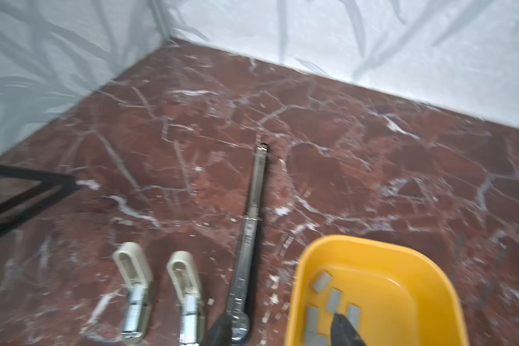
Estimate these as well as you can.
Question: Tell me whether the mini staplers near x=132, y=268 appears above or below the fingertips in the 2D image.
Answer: above

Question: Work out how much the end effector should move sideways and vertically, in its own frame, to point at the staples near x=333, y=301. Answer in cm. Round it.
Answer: 7 cm right, 14 cm down

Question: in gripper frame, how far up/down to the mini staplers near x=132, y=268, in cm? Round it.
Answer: 11 cm down

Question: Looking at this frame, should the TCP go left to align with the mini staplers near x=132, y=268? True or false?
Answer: true

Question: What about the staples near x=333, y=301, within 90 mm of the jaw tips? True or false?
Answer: false

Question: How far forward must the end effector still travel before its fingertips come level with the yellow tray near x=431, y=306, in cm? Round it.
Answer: 11 cm

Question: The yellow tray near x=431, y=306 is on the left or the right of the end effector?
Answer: right

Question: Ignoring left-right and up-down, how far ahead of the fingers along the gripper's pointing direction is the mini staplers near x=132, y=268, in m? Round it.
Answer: 0.15 m

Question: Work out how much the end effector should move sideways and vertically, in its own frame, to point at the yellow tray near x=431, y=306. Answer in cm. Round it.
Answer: 18 cm right, 13 cm down

